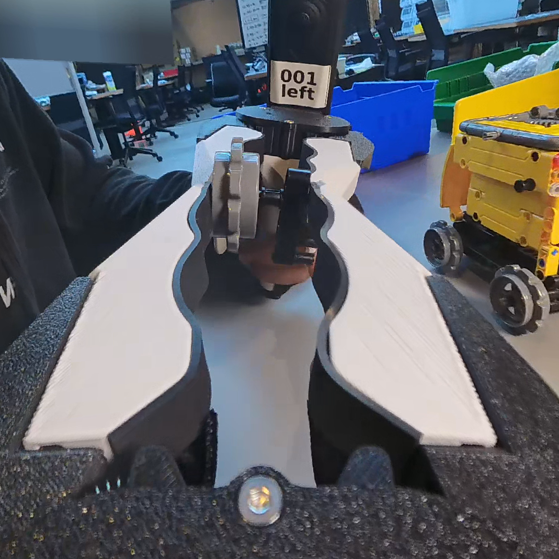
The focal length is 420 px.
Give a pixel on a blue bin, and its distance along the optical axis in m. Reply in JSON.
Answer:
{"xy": [388, 117], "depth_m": 0.554}

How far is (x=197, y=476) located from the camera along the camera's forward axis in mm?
208

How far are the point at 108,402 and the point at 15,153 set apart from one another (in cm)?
32.8

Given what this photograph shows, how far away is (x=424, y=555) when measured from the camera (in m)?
0.052

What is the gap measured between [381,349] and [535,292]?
0.199 metres

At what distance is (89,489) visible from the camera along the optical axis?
60 mm

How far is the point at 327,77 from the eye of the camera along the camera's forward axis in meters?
0.256

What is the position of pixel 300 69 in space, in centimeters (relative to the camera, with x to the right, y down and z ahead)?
(1.3, -13.5, 25.4)

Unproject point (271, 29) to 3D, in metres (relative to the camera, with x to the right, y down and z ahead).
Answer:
(-0.005, -0.153, 0.239)

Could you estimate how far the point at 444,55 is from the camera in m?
3.166

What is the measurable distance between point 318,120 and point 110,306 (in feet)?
0.677

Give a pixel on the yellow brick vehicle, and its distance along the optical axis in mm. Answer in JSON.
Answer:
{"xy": [551, 204], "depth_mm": 240}

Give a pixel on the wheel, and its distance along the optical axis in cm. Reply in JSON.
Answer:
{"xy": [234, 194], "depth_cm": 13.4}

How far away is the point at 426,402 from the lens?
0.234ft

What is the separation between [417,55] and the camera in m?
4.036

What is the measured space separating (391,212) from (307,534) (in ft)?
1.395

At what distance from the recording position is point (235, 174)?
5.19 inches
